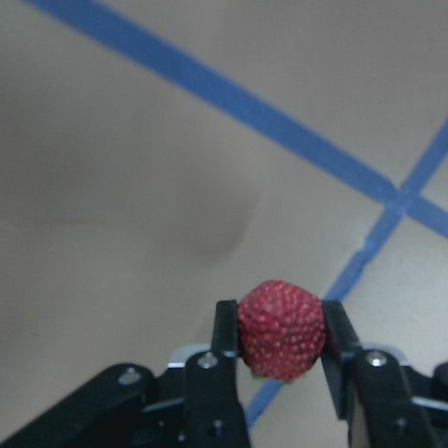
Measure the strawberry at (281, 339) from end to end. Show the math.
Actual size ~ 3.1 cm
Edge pixels: (281, 281), (281, 380)
Size in pixels = 380 - 281 = 99 px
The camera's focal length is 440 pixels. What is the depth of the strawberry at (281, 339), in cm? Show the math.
Depth = focal length * actual size / size in pixels = 440 * 3.1 / 99 = 13.8 cm
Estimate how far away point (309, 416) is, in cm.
22.3
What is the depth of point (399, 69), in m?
0.16
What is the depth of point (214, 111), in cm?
15.2
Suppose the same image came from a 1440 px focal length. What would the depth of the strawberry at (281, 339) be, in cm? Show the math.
Depth = focal length * actual size / size in pixels = 1440 * 3.1 / 99 = 45.1 cm
